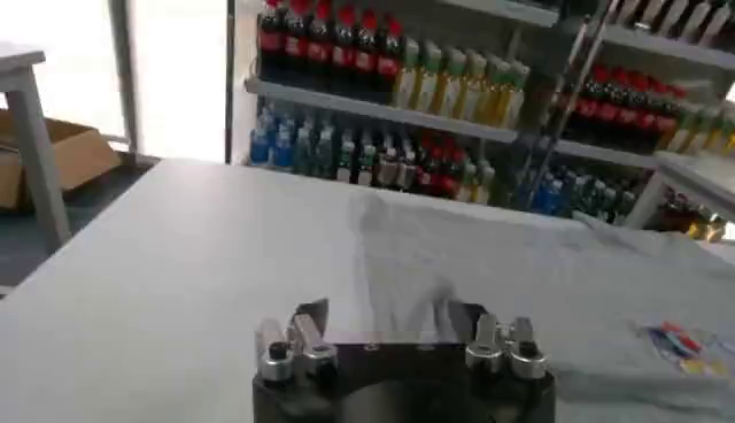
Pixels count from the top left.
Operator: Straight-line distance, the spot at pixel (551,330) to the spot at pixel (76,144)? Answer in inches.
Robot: 75.3 inches
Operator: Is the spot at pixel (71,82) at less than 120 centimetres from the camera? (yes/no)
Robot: No
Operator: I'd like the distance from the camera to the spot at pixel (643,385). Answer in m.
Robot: 0.290 metres
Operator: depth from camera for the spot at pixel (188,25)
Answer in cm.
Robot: 161.0 centimetres
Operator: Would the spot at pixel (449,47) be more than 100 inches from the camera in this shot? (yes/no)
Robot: No
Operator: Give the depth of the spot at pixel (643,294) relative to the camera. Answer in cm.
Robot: 42.2 centimetres
